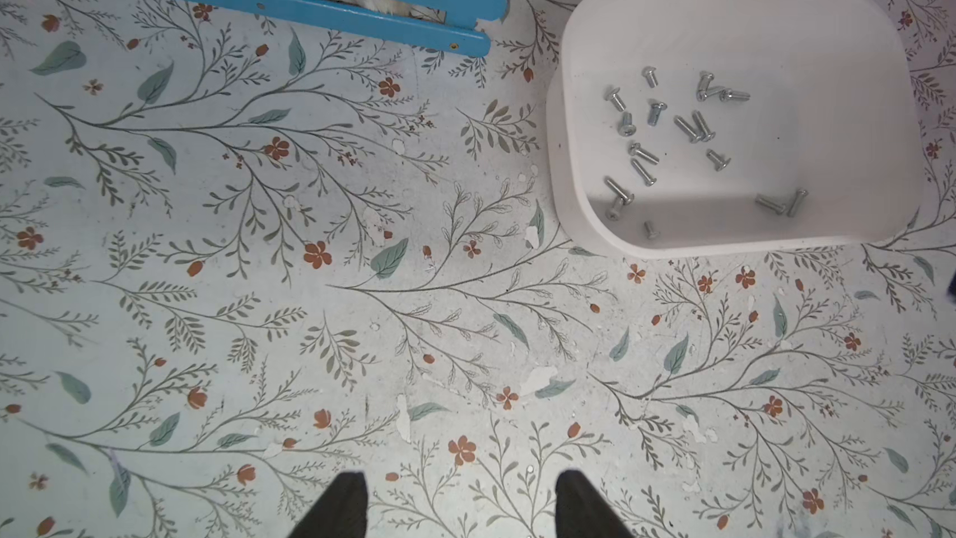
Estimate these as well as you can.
- Tell me how much farther the gripper must advance to line up with the small silver screw at pixel (636, 151). Reply in plain English.
- Estimated 23.9 cm.
- How much should the hand move in the plane at right angles to the fingers to point right at the small silver screw at pixel (636, 151)? Reply in plain English.
- 12.9 cm right and 3.9 cm up to line up with the small silver screw at pixel (636, 151).
